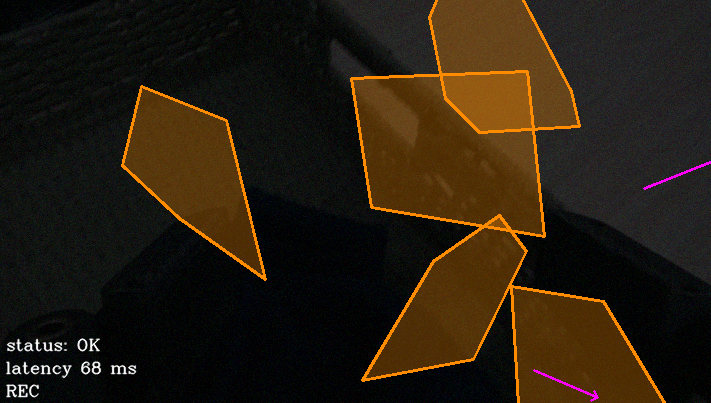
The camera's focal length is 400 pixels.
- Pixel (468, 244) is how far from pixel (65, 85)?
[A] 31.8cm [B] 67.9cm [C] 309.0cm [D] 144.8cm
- [A]
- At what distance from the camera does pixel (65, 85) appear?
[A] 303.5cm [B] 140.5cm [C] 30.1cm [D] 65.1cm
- [C]
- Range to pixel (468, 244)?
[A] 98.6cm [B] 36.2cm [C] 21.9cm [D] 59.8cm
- [C]
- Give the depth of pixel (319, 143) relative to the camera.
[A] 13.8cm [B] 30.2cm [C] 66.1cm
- [B]
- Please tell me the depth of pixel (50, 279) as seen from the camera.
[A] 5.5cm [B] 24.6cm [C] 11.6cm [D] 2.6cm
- [B]
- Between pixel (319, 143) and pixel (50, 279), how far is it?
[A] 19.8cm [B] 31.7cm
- [A]
